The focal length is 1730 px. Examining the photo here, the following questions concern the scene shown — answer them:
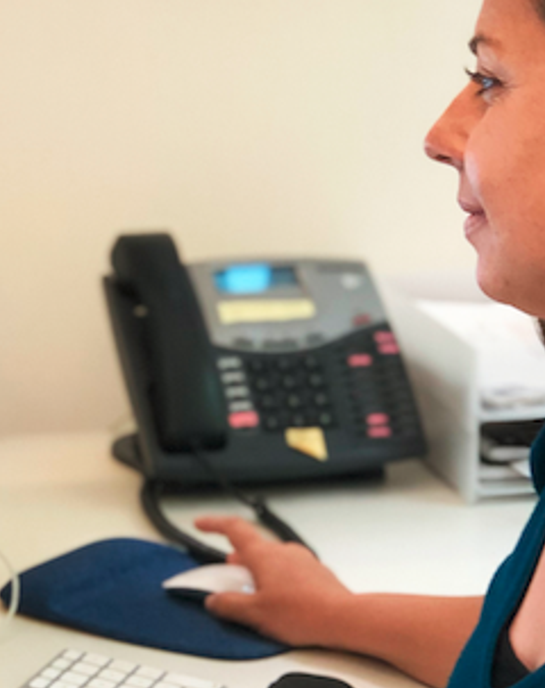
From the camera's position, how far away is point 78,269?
6.06 feet

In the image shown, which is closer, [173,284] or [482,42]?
[482,42]

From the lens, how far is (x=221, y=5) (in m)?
1.82

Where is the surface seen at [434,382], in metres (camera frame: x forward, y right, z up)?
(1.65, 0.15, -0.04)

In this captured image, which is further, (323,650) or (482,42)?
(323,650)

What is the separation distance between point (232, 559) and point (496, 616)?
16.6 inches

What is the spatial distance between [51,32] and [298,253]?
1.18 ft

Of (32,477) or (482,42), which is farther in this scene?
(32,477)

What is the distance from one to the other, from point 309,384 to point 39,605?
42 centimetres

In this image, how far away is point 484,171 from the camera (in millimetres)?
927

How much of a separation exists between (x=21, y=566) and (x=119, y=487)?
0.23m

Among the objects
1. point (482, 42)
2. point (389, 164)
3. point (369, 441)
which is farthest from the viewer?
point (389, 164)

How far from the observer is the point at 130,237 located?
5.48 feet

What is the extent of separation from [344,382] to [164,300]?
185 mm

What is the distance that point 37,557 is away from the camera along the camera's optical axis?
143cm

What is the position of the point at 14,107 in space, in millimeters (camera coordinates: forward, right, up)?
(1791, -267, 244)

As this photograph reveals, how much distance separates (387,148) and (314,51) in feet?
0.44

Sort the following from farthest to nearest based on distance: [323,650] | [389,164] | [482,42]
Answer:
[389,164]
[323,650]
[482,42]

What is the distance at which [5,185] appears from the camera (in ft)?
5.93

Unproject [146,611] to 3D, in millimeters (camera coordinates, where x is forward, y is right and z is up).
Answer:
(1302, -95, -204)

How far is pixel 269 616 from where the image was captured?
1276 millimetres

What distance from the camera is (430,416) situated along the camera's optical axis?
1671 mm

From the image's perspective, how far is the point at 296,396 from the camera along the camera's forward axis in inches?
63.4
